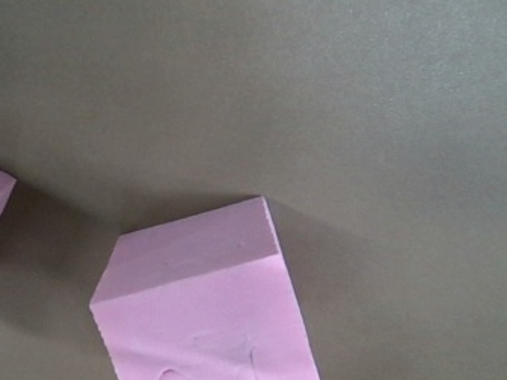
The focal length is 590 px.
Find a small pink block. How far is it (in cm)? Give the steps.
Pixel: (207, 344)
Opposite edges: (110, 357), (297, 303)
Span in the image = sqrt((297 - 110)^2 + (357 - 303)^2) = 195 px
Physical span ≈ 6.2 cm
Depth = focal length * physical span / span in the image = 590 * 6.2 / 195 = 18.8 cm
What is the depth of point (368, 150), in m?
0.22
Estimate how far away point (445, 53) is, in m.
0.21
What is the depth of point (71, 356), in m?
0.26
